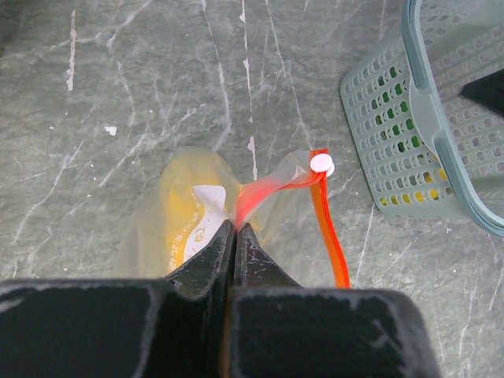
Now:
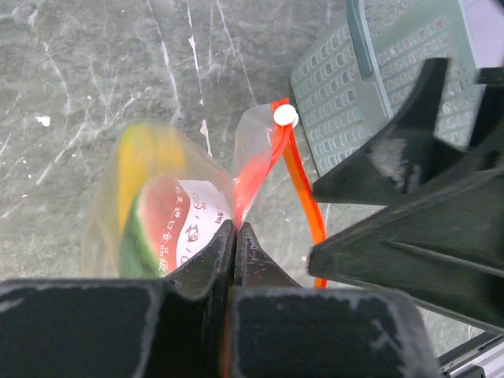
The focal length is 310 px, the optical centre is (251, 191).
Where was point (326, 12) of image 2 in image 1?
[378, 36]
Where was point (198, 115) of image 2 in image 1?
[246, 132]
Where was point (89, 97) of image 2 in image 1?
[151, 111]
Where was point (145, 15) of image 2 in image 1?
[206, 39]
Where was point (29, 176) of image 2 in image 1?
[94, 178]
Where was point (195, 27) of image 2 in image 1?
[250, 50]
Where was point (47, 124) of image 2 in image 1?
[113, 134]
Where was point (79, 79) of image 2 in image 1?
[143, 95]
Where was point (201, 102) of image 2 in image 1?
[250, 120]
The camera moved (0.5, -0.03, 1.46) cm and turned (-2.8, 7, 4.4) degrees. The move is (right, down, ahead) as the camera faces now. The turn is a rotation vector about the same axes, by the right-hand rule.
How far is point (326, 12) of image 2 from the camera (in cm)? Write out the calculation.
Match in image 1: (378, 36)
Lens distortion: small
With the camera's turn undone = (378, 36) rotated by (2.8, -7, -4.4) degrees = (326, 15)
Parallax in y = 15 - 12 = 3 px, too small to triangulate
Depth by eye ≈ 52.3 cm
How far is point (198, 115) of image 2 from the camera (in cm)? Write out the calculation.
Match in image 1: (246, 132)
Lens distortion: small
With the camera's turn undone = (246, 132) rotated by (2.8, -7, -4.4) degrees = (202, 117)
Parallax in x = 202 - 198 = 4 px, too small to triangulate
Depth by eye ≈ 40.2 cm
